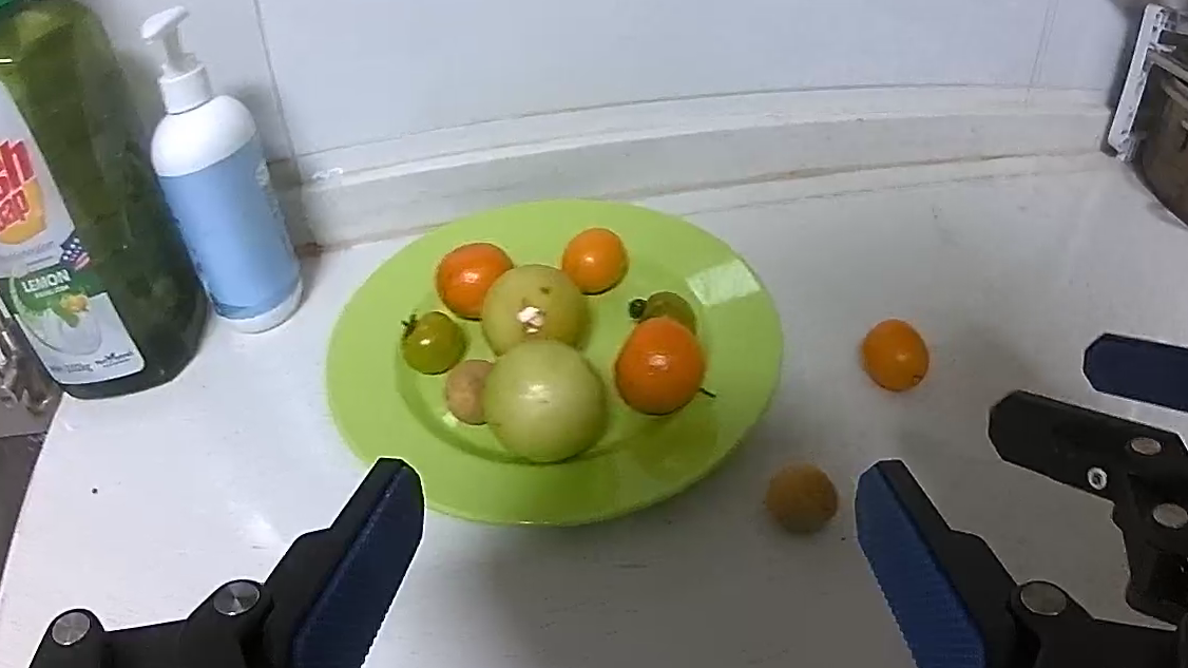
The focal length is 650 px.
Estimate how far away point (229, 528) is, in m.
0.232
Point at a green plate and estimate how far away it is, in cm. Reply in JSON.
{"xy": [385, 408], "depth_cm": 27.2}
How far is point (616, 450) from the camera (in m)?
0.265
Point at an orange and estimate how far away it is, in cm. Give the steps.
Position in the image: (660, 361)
Edges: (635, 410), (685, 327)
Apparent size = √((685 − 635)² + (410 − 327)²) = 97 px
Real size ≈ 4.0 cm
Distance = focal length × real size ÷ apparent size = 650 × 4.0 ÷ 97 = 26.8 cm
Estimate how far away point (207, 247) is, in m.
0.283
